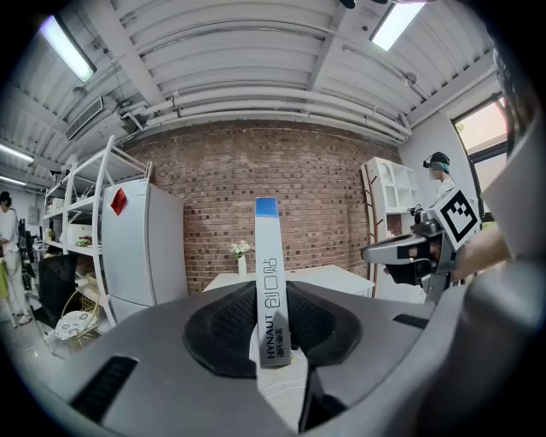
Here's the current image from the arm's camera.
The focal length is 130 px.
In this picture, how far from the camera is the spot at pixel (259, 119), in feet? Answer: 4.6 ft or so.
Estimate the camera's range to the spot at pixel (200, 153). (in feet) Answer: Around 4.2 ft.
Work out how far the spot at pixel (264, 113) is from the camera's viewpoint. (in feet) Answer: The camera is 4.1 ft from the spot at pixel (264, 113).
